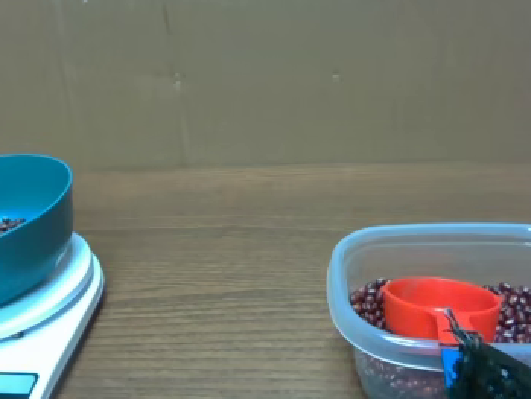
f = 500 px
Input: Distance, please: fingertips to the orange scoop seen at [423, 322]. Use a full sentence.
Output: The straight-line distance between the gripper tips and the orange scoop seen at [423, 322] is 209 mm.
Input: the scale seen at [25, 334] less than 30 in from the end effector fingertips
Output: Yes
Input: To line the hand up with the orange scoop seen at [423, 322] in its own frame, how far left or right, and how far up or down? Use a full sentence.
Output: To center the orange scoop seen at [423, 322] on the tool axis, the gripper moves 111 mm to the right and 107 mm down.
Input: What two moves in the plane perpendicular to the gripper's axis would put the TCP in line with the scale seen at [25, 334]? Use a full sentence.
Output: Aligning the claw with the scale seen at [25, 334] in the gripper's own frame takes 138 mm to the left and 169 mm down.
